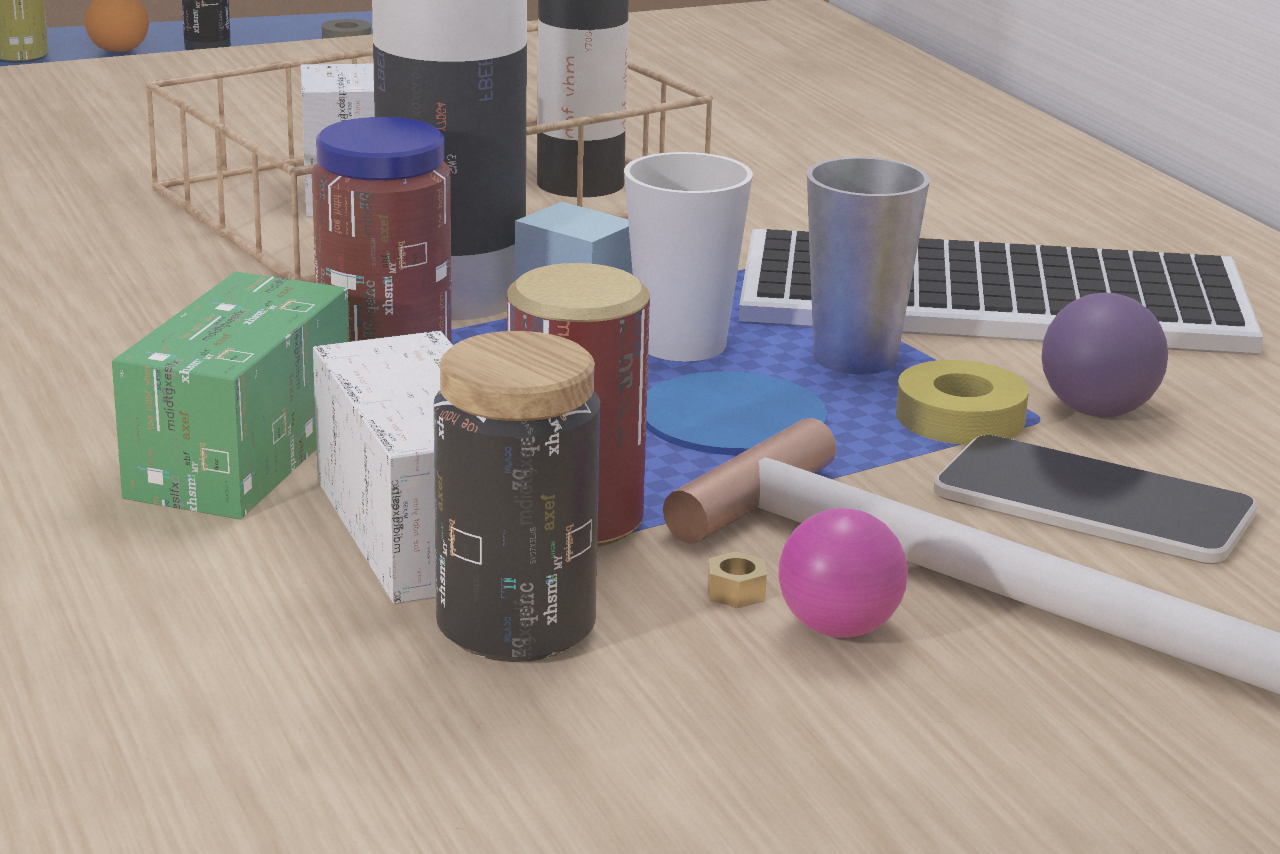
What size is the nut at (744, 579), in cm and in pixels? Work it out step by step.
Real size: about 2.6 cm
Edge pixels: (708, 579), (766, 579)
Size in the image = 766 - 708 = 58 px
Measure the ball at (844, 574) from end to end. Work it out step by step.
Real size: about 5.6 cm
Edge pixels: (797, 527), (888, 618)
Size in the image = sqrt((888 - 797)^2 + (618 - 527)^2) = 129 px
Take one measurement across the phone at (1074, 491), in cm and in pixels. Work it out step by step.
Real size: about 14.9 cm
Edge pixels: (951, 462), (1243, 533)
Size in the image = sqrt((1243 - 951)^2 + (533 - 462)^2) = 301 px
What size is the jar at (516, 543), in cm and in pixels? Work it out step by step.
Real size: about 14.1 cm
Edge pixels: (516, 331), (516, 661)
Size in the image = 661 - 331 = 330 px
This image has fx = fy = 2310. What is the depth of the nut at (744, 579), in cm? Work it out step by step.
Distance from the camera = focal length * real size / size in the image = 2310 * 2.6 / 58 = 103.6 cm
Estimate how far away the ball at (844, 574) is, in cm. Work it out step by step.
Distance from the camera = focal length * real size / size in the image = 2310 * 5.6 / 129 = 100.3 cm
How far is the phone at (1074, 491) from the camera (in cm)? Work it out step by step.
Distance from the camera = focal length * real size / size in the image = 2310 * 14.9 / 301 = 114.3 cm
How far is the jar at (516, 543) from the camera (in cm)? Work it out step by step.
Distance from the camera = focal length * real size / size in the image = 2310 * 14.1 / 330 = 98.7 cm
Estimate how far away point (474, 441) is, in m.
0.95
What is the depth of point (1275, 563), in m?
1.10
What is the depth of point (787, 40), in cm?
193.3
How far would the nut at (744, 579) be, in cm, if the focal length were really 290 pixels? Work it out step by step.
Distance from the camera = focal length * real size / size in the image = 290 * 2.6 / 58 = 13.0 cm
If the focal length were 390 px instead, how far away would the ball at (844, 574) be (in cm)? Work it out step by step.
Distance from the camera = focal length * real size / size in the image = 390 * 5.6 / 129 = 16.9 cm
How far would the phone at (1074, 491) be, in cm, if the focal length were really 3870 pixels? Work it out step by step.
Distance from the camera = focal length * real size / size in the image = 3870 * 14.9 / 301 = 191.6 cm
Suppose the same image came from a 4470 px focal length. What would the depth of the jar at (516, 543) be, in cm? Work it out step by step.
Distance from the camera = focal length * real size / size in the image = 4470 * 14.1 / 330 = 191.0 cm
